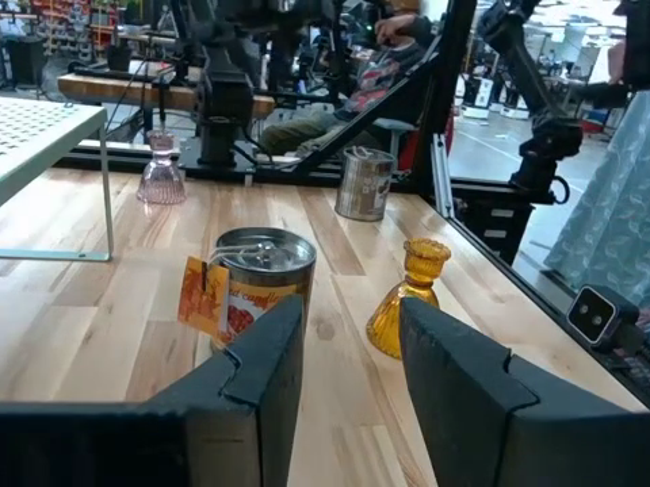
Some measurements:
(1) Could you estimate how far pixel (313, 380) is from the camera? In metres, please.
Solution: Approx. 0.335 metres.
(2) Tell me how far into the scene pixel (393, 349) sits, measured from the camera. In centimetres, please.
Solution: Approx. 37.8 centimetres.
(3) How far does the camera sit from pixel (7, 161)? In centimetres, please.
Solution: Approx. 23.7 centimetres.
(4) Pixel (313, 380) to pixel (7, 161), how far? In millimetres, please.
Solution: Approx. 246 millimetres.
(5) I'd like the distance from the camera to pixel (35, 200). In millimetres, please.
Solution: Approx. 557 millimetres.
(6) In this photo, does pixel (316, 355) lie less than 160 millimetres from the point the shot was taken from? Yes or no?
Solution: No.
